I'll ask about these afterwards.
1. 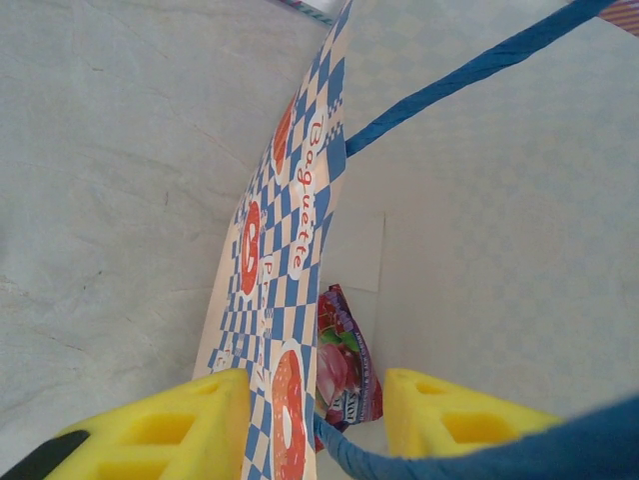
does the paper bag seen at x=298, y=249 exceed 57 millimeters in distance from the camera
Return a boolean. True
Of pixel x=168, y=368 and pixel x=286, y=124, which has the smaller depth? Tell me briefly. The nearer one is pixel x=286, y=124.
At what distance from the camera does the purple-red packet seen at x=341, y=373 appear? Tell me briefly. The depth is 337 millimeters.
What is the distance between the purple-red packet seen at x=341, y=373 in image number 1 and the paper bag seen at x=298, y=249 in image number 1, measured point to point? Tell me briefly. That's roughly 232 millimeters.
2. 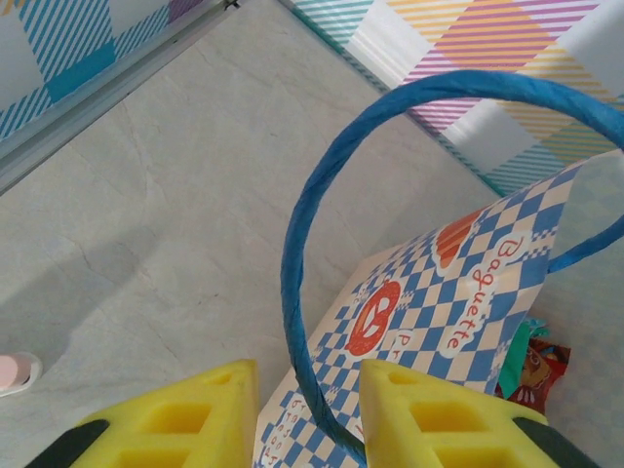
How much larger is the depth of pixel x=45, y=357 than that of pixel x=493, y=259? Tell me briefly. Around 137 millimeters deeper.
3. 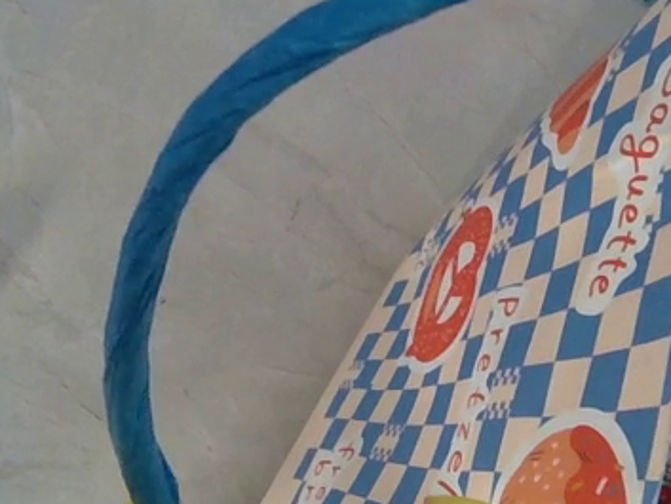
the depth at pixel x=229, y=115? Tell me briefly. 64 millimeters, roughly.
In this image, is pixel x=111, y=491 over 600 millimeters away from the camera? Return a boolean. False
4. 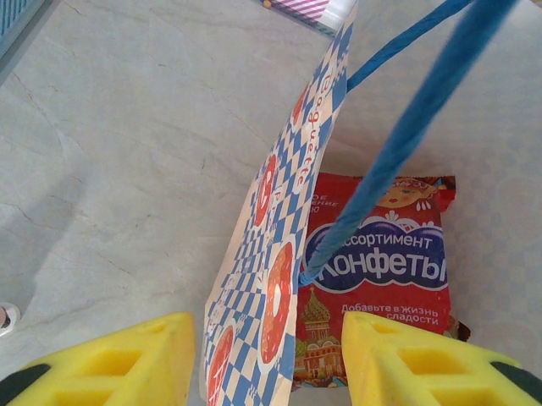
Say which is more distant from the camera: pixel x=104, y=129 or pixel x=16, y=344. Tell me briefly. Looks like pixel x=104, y=129.
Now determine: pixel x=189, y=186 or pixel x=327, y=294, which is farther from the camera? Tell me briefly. Pixel x=189, y=186 lies farther out.
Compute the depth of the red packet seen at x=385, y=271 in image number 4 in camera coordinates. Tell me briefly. It's roughly 274 millimeters from the lens.
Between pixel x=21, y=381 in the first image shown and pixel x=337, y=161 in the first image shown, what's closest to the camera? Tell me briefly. Should be pixel x=337, y=161 in the first image shown.
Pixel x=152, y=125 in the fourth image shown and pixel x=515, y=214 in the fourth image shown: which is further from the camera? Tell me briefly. Farther: pixel x=152, y=125 in the fourth image shown
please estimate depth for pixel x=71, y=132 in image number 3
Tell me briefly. 370 millimeters or so.
